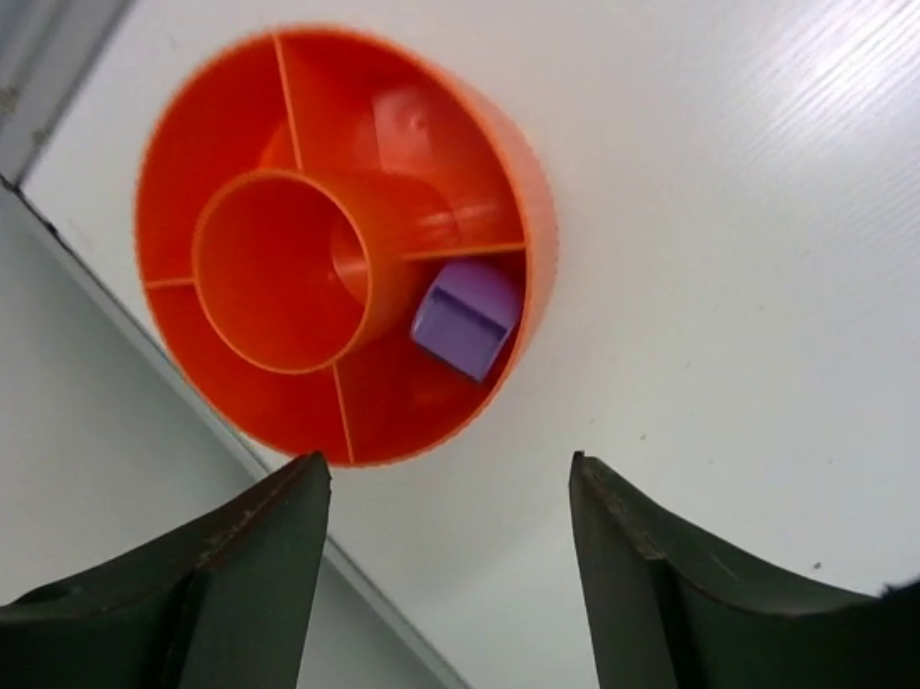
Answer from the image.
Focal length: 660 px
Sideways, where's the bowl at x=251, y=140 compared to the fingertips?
left: 7.7 centimetres

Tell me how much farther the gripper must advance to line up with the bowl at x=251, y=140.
15.1 centimetres

